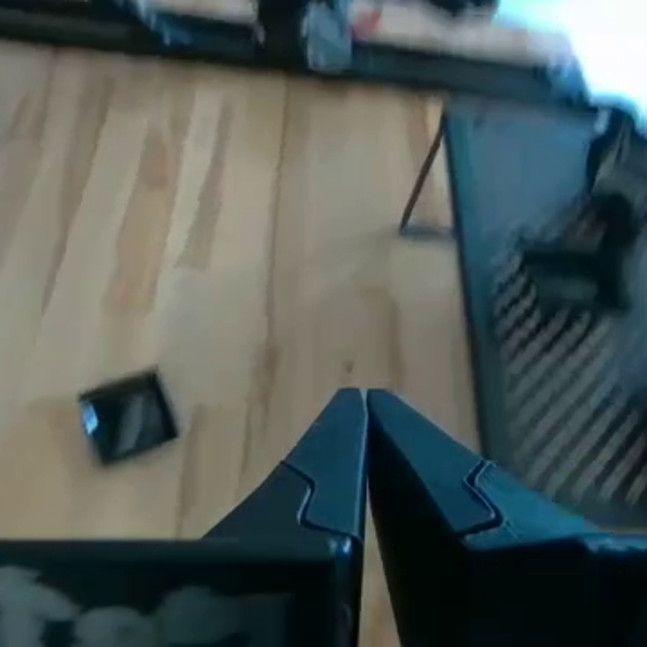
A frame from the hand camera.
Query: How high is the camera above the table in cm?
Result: 44.6 centimeters.
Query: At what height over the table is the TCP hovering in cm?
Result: 34.5 centimeters.
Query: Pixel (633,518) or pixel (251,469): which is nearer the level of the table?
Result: Pixel (251,469).
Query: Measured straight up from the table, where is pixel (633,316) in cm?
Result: 15.2 centimeters.
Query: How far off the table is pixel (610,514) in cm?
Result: 15.2 centimeters.
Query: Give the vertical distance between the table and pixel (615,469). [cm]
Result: 15.2 centimeters.
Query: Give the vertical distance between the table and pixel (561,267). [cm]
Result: 15.2 centimeters.
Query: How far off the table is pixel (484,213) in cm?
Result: 15.1 centimeters.
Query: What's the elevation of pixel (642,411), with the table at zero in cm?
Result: 15.2 centimeters.
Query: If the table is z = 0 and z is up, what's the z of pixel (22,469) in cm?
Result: 0.0 centimeters.
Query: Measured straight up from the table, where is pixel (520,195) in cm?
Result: 15.0 centimeters.
